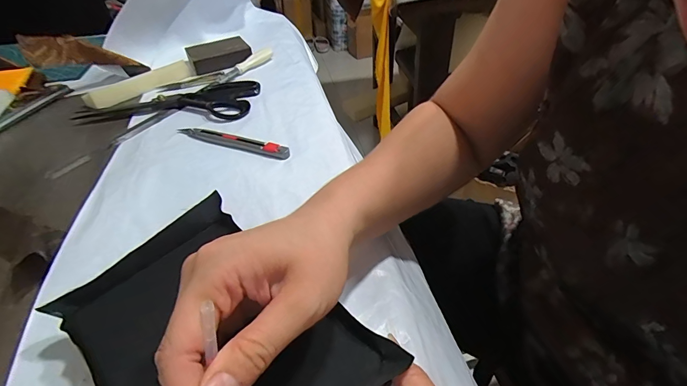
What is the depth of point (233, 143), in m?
0.441
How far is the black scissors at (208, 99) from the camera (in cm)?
51.7
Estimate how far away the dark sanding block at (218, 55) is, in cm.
61.6
